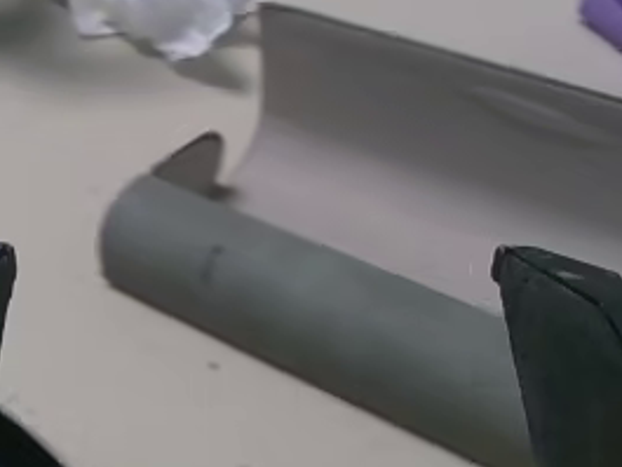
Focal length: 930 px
Give the depth of pixel <83, 458> relative to the camera.
1: 10 centimeters
2: 21 centimeters

2: 21 centimeters

Give the depth of pixel <353, 264> relative to the camera.
1: 34 centimeters
2: 23 centimeters

2: 23 centimeters

Give the depth of pixel <268, 437> relative to the camera.
1: 22 centimeters
2: 46 centimeters

1: 22 centimeters

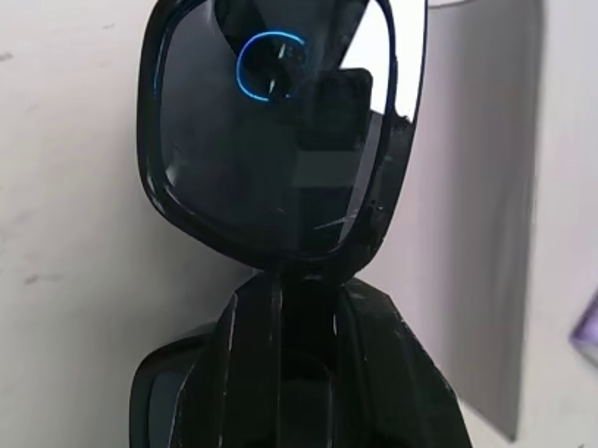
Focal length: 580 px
Give the depth of pixel <315, 40> relative to the camera.
1: 20 centimeters
2: 11 centimeters

2: 11 centimeters

Give the depth of pixel <447, 294> relative to the camera.
1: 37 centimeters
2: 25 centimeters

2: 25 centimeters

Give the depth of pixel <475, 269> relative to the camera.
1: 46 centimeters
2: 23 centimeters

2: 23 centimeters

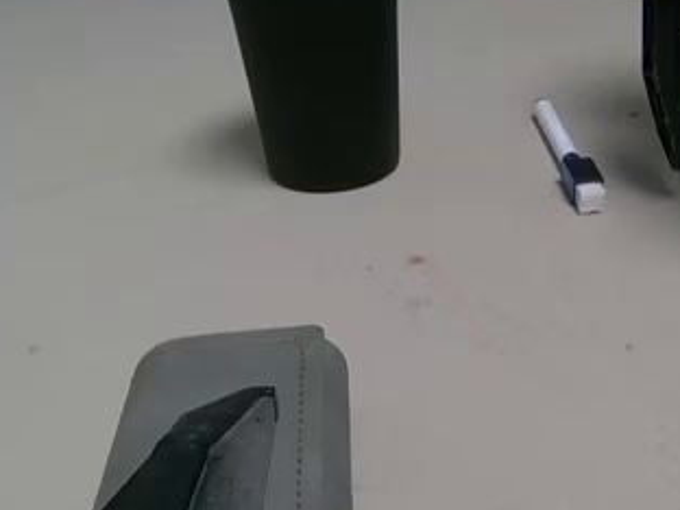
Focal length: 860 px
Give the depth of pixel <251, 288> relative to the camera.
1: 14 centimeters
2: 69 centimeters
3: 31 centimeters

3: 31 centimeters

Give the depth of pixel <556, 205> relative to the camera.
1: 69 centimeters
2: 35 centimeters

2: 35 centimeters

Give the depth of pixel <301, 92> relative to the camera.
1: 8 centimeters
2: 17 centimeters
3: 36 centimeters

3: 36 centimeters

